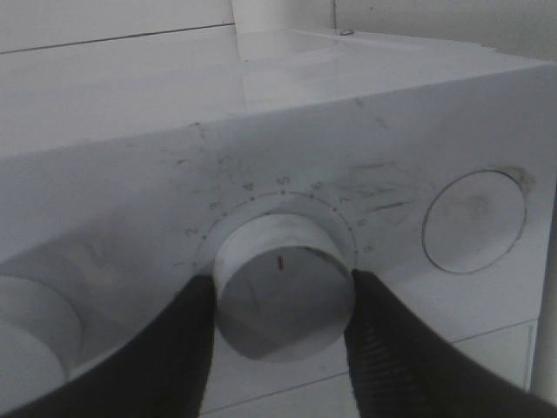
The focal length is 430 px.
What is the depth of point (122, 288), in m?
0.12
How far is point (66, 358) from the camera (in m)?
0.10
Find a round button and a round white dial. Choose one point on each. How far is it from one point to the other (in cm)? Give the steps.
Round button: at (474, 220), depth ≈ 13.6 cm
Round white dial: at (287, 314), depth ≈ 10.9 cm
Gap in the image plane ≈ 6.2 cm
Depth gap = 13.6 − 10.9 = 2.7 cm
Straight-line distance = √(gap in the image plane² + depth gap²) = √(6.2² + 2.7²) = 6.8 cm
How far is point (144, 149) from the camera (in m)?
0.10
